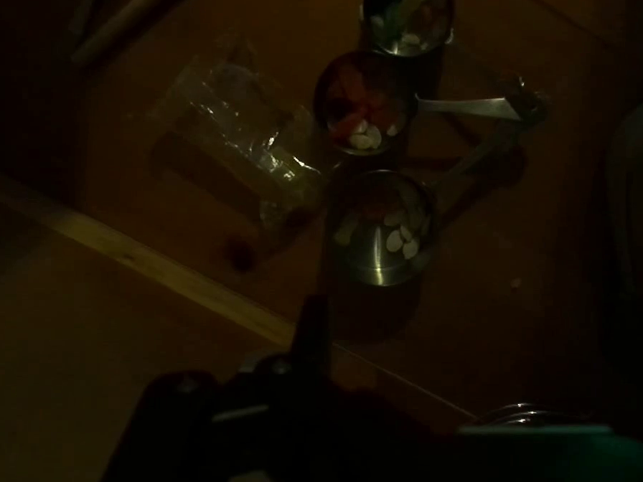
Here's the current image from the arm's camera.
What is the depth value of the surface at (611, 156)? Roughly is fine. Close to 35 cm.
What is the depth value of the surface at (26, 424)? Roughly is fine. Close to 25 cm.
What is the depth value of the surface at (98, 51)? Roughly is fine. Close to 41 cm.
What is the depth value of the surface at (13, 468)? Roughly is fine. Close to 23 cm.
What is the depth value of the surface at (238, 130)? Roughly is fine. Close to 38 cm.
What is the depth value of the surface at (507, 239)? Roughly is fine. Close to 40 cm.
